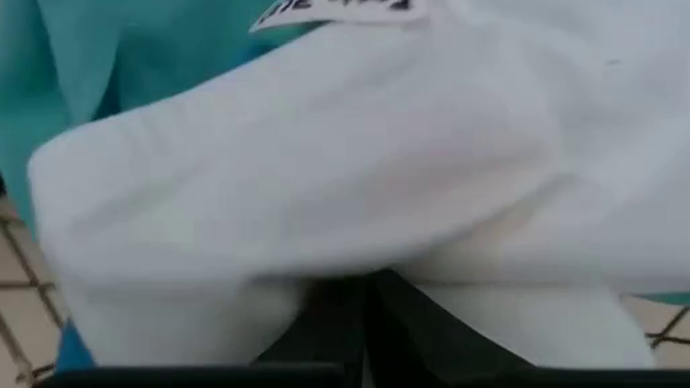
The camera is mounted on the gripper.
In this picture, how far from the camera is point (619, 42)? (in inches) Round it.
It's roughly 5 in from the lens.
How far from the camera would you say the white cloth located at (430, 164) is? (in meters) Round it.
It's 0.10 m away.
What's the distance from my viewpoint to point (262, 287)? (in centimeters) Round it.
The depth is 10 cm.
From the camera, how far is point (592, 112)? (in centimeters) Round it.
Somewhere near 11 cm.
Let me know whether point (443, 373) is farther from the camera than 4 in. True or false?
false
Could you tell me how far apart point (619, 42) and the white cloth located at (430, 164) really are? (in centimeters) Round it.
About 7 cm, straight-line.
